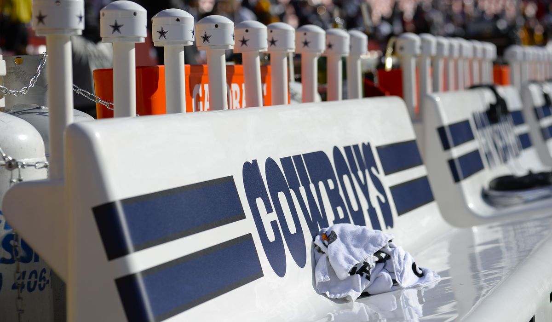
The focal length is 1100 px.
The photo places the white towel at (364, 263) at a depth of 3.5 metres.
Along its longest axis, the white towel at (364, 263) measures 0.4 metres.
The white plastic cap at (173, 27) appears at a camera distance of 3.4 metres.
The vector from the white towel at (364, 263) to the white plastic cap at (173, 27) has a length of 0.9 metres.
